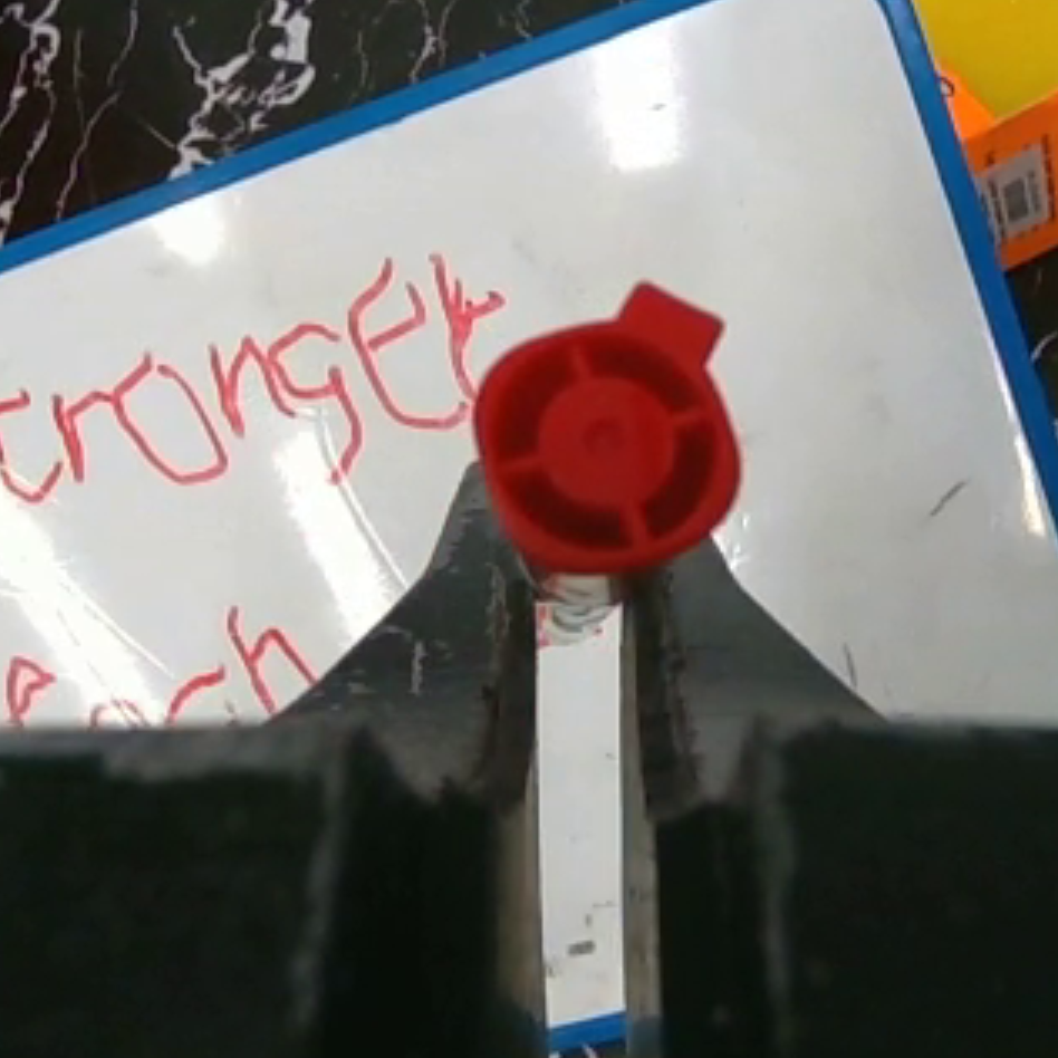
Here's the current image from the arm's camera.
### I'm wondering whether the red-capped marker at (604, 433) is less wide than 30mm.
Yes

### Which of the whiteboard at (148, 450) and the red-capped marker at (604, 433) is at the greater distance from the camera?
whiteboard

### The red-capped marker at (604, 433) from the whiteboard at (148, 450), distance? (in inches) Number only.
9.2

